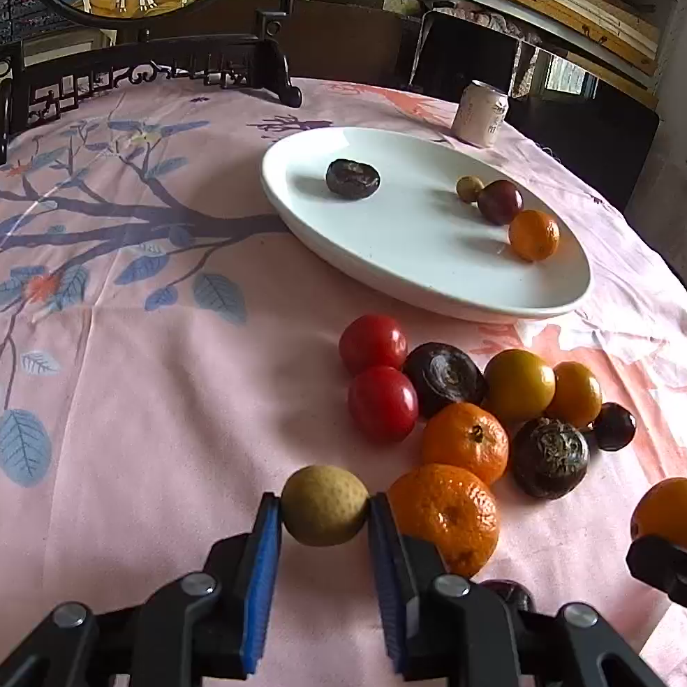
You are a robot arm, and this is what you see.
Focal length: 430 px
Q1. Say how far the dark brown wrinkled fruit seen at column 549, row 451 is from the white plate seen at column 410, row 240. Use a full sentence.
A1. The Euclidean distance from the dark brown wrinkled fruit seen at column 549, row 451 to the white plate seen at column 410, row 240 measures 17.5cm.

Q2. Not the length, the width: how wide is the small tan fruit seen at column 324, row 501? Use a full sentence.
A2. The small tan fruit seen at column 324, row 501 is roughly 2.4cm across.

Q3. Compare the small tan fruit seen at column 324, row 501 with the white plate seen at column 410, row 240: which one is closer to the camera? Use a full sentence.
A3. The nearer to the camera, of the small tan fruit seen at column 324, row 501 and the white plate seen at column 410, row 240, is the small tan fruit.

